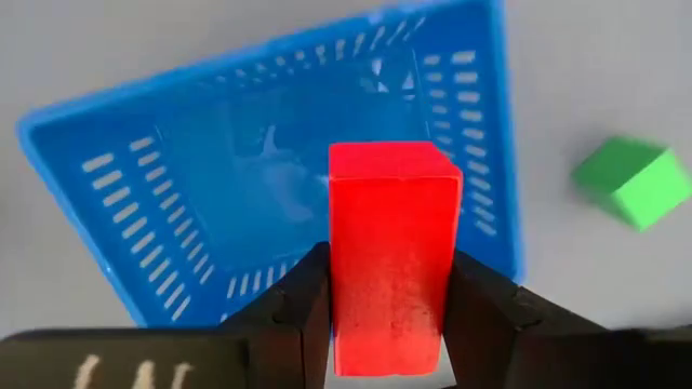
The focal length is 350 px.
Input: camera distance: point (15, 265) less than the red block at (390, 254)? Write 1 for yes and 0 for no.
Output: 0
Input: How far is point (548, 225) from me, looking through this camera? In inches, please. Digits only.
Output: 7.6
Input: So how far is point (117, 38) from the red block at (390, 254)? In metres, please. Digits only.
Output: 0.144
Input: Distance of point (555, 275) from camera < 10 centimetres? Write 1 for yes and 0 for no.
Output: 0
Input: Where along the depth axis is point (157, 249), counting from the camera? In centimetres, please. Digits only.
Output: 15.3
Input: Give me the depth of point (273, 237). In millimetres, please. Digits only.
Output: 179
